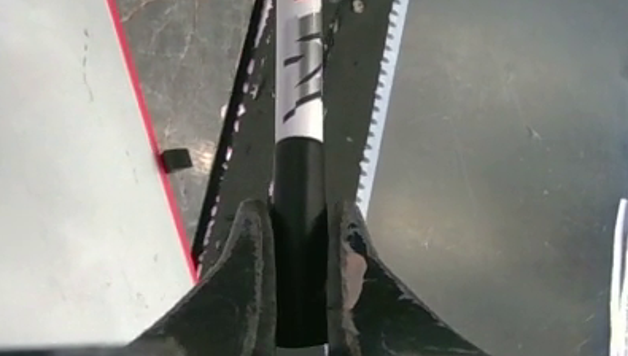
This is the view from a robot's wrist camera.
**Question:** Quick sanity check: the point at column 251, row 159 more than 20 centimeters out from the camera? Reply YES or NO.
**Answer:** YES

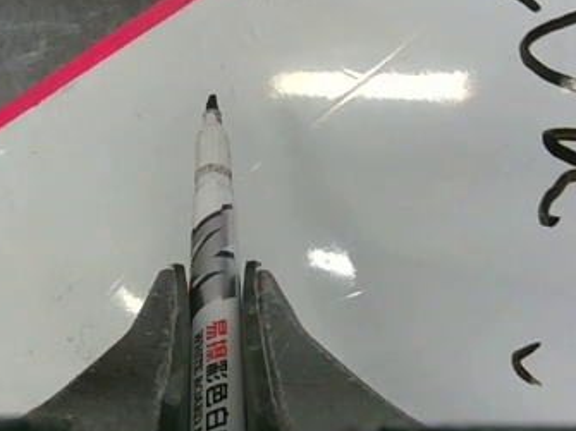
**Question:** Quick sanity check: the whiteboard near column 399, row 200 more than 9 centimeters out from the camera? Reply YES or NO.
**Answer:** YES

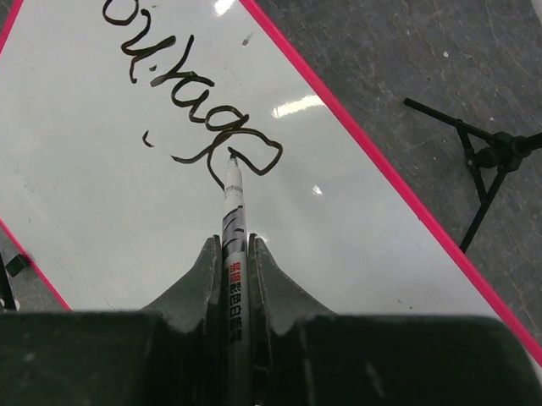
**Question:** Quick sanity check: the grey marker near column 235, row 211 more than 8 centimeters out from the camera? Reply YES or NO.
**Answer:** YES

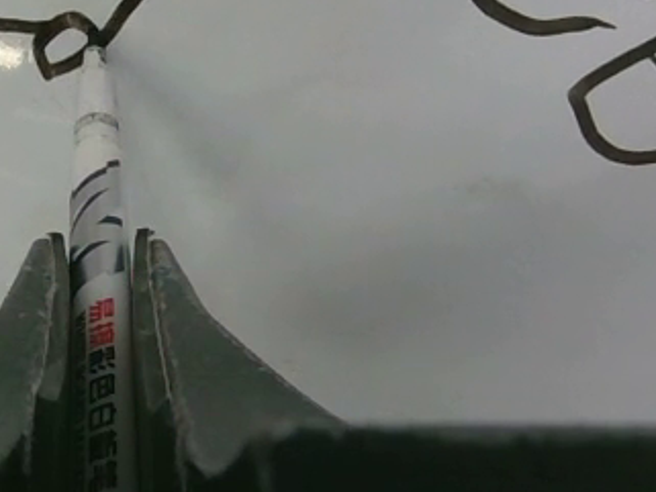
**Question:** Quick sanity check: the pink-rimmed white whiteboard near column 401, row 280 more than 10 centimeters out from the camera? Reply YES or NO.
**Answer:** YES

